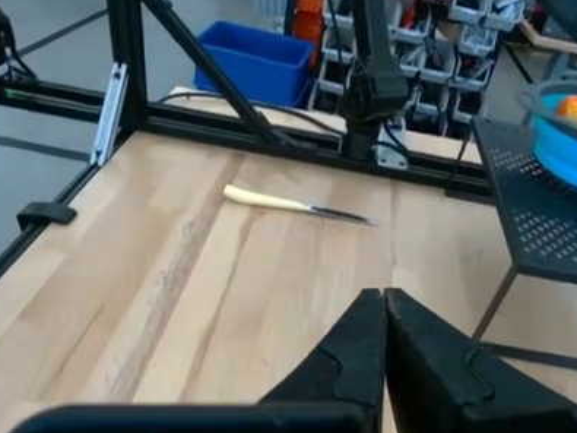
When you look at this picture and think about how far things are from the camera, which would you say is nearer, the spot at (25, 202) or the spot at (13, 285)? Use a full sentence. For the spot at (25, 202) versus the spot at (13, 285), closer to the camera is the spot at (13, 285).
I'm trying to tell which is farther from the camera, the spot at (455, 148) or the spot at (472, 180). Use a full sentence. Of the spot at (455, 148) and the spot at (472, 180), the more remote from the camera is the spot at (455, 148).
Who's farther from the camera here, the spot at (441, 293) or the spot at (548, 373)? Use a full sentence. Of the spot at (441, 293) and the spot at (548, 373), the one sitting further away is the spot at (441, 293).
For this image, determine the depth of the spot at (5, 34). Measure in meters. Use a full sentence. Relative to the camera, the spot at (5, 34) sits at a depth of 0.765 metres.
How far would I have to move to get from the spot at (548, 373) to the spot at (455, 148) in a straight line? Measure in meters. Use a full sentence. The estimated distance from the spot at (455, 148) to the spot at (548, 373) is 0.483 metres.
